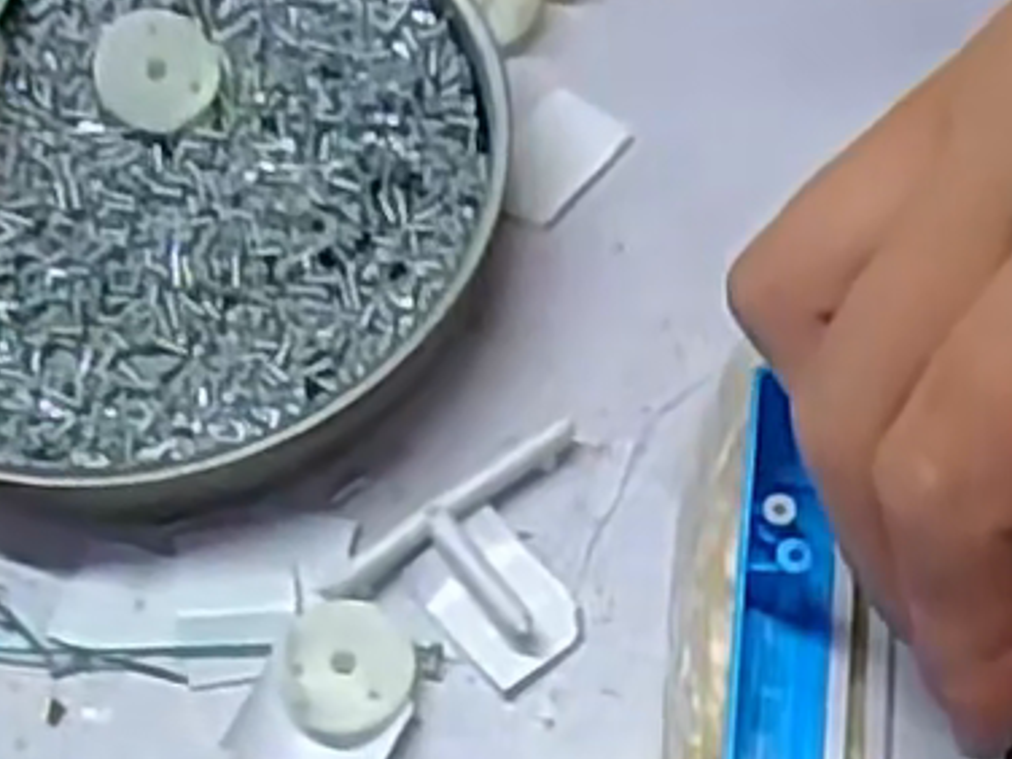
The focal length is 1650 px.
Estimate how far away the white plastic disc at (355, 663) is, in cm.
27.3
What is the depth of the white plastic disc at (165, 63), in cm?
32.0
